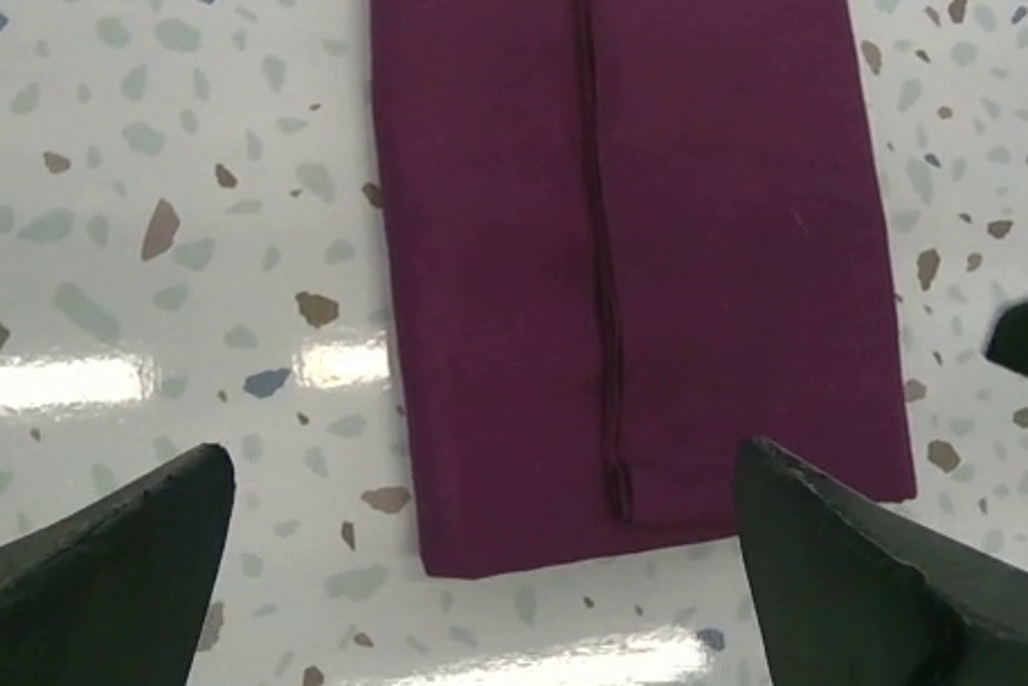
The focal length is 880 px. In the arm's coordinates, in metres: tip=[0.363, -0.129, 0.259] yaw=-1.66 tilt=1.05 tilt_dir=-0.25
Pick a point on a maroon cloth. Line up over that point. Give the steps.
Maroon cloth: pixel (639, 244)
Going straight down, the gripper lands at: (357, 464)
Offset right in the image ≈ 0.124 m
Offset up in the image ≈ 0.100 m
Image right, in the arm's axes = (cos(yaw), sin(yaw)) = (cos(-1.66), sin(-1.66)) = (-0.089, -0.996)
Image up, in the arm's axes = (-sin(yaw), cos(yaw)) = (0.996, -0.089)
Move = offset right × image right + offset up × image up = 0.124 × (-0.089, -0.996) + 0.100 × (0.996, -0.089) = (0.089, -0.132) m
New position = tip + move = (0.363, -0.129) + (0.089, -0.132) = (0.452, -0.261) m
Distance to move = √(0.089² + (-0.132)²) = 0.159 m
Lined up to begin with (within 0.02 m)? 0.159 ≥ 0.02, so no
